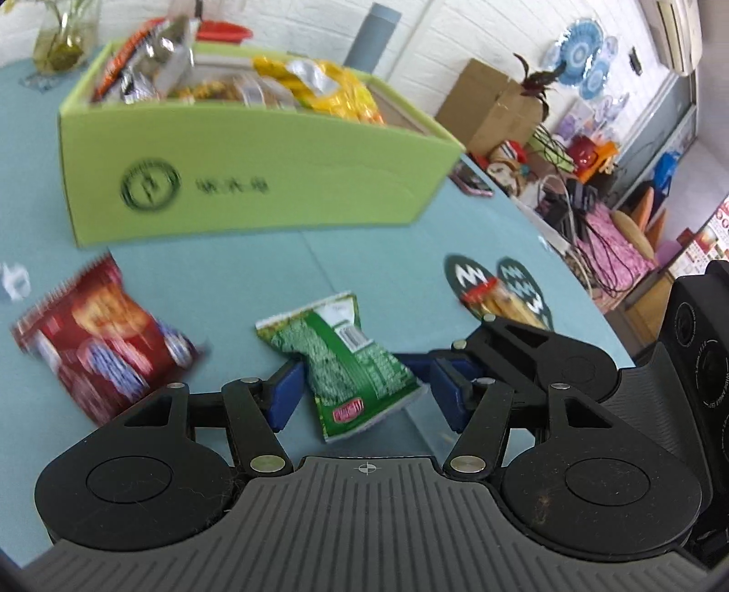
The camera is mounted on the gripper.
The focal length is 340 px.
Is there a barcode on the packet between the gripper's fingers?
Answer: Yes, there is a barcode on it.
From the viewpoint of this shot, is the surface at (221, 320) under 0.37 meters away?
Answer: yep
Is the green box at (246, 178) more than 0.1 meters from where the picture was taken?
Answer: yep
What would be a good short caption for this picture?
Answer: Robot gripper picking up a small snack packet
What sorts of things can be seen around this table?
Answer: Snack packets, a box, a gripper, a phone, wall plates
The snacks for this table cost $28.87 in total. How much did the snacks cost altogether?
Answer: The snacks cost $28.87 altogether.
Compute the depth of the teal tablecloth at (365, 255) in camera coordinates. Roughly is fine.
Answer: 0.26 meters
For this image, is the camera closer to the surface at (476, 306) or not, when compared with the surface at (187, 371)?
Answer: nope
